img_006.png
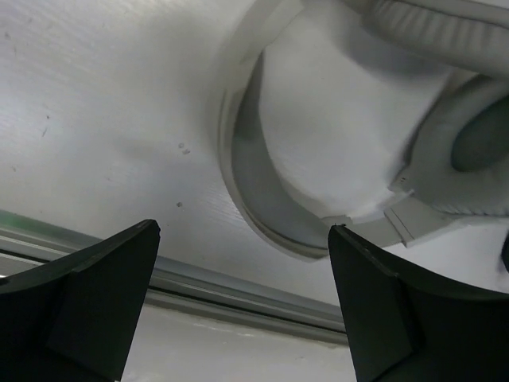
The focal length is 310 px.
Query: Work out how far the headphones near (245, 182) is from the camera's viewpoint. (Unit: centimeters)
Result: 22.2 cm or so.
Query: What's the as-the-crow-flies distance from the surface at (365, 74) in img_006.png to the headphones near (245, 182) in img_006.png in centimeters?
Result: It comes to 10.8 cm.
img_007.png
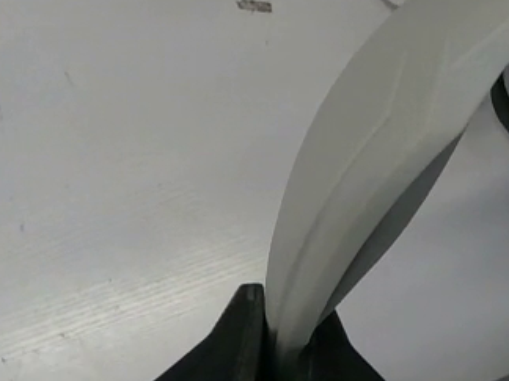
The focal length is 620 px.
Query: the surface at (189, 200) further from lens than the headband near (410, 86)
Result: yes
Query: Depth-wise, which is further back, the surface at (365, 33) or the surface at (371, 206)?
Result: The surface at (365, 33) is further.
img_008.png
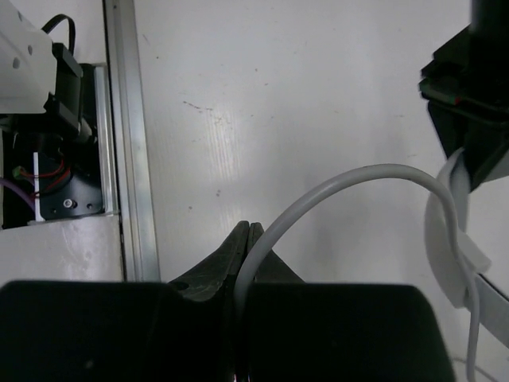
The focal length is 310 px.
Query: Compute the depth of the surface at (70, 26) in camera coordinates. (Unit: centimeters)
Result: That's 40.0 cm.
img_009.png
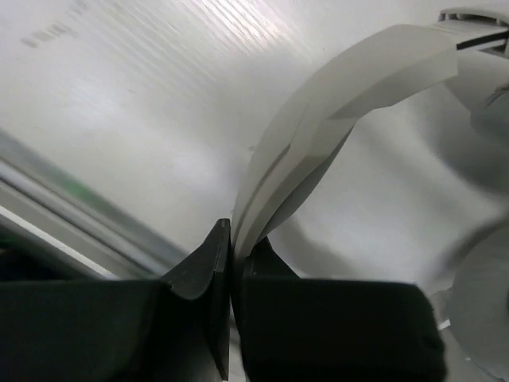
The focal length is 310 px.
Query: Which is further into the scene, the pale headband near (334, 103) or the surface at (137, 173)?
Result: That's the surface at (137, 173).
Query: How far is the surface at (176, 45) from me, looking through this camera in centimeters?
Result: Roughly 16.7 cm from the viewpoint.
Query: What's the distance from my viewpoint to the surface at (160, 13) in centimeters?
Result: That's 16.1 cm.
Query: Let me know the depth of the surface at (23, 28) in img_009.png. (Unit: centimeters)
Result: 16.5 cm, roughly.
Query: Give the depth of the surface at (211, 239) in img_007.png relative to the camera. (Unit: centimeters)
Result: It's about 53.2 cm away.
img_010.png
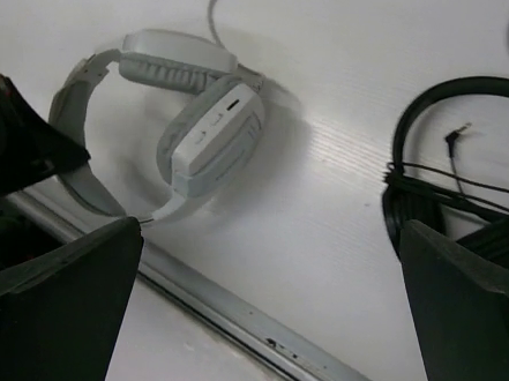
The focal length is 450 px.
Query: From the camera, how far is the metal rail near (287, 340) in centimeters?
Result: It's roughly 43.1 cm from the lens.
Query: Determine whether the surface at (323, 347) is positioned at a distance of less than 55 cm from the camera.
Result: yes
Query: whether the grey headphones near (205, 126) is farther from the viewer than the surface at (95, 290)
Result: yes
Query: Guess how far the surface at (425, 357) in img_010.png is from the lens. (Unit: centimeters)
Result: About 12.2 cm from the camera.
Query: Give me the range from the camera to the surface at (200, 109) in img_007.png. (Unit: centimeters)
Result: 55.2 cm.
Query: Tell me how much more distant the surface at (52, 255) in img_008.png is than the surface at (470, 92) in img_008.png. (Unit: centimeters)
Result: I'd say 17.8 cm.
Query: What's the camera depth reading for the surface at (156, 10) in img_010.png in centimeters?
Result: 56.1 cm, roughly.
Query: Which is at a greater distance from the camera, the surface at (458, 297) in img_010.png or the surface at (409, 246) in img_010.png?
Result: The more distant is the surface at (409, 246) in img_010.png.
